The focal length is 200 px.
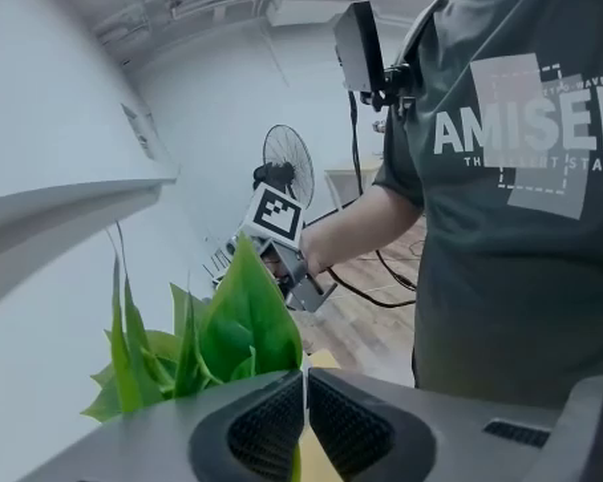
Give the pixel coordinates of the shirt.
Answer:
(542, 213)

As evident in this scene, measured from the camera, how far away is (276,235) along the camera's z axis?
21.9cm

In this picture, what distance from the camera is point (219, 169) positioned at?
2288 mm

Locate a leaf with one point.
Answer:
(295, 470)

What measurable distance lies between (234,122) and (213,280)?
6.030 feet

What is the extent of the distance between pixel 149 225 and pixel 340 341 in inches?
61.97

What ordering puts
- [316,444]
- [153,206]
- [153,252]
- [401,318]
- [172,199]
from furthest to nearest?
[172,199] → [153,206] → [401,318] → [153,252] → [316,444]

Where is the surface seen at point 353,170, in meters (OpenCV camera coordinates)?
(0.601, -0.826, 2.267)

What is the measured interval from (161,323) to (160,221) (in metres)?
0.97

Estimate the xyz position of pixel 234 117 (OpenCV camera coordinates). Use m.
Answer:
(-0.784, -1.489, 2.192)

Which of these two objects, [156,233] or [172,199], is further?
[172,199]

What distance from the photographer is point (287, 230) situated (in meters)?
0.23

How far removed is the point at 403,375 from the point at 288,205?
1196 mm

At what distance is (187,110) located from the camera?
6.556 feet

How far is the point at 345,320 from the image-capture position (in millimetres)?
1389

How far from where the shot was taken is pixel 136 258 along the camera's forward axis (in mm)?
881

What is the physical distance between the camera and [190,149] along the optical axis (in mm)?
2126

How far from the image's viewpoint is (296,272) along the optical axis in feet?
0.73

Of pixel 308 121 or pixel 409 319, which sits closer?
pixel 409 319
